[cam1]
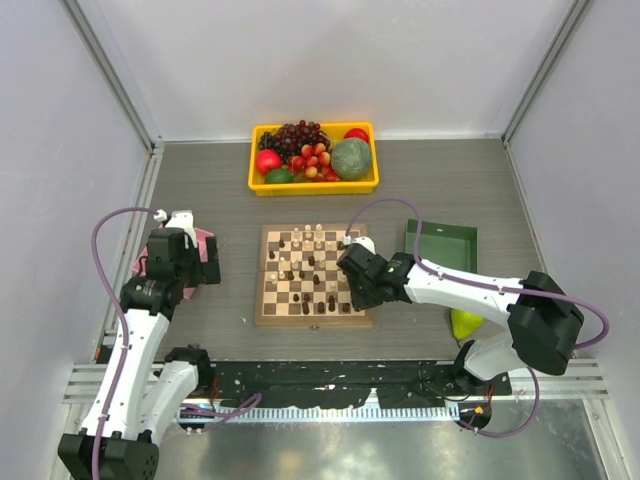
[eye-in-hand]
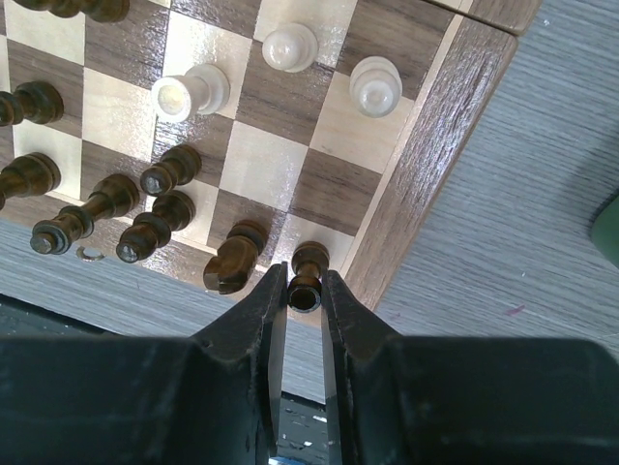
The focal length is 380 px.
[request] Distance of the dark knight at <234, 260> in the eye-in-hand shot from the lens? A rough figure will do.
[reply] 14 cm.
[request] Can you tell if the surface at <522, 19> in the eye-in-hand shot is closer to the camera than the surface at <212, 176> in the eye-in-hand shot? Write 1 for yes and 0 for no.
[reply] 1
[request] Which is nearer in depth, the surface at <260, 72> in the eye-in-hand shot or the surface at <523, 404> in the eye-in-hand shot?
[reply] The surface at <523, 404> in the eye-in-hand shot.
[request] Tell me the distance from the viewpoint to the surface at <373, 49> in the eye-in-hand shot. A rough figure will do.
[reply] 13 cm.
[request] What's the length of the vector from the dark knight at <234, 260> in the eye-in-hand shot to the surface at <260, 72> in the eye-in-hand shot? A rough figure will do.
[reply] 7 cm.
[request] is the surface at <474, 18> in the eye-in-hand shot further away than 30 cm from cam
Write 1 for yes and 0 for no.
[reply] 0
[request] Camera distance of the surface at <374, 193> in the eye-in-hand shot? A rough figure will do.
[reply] 15 cm.
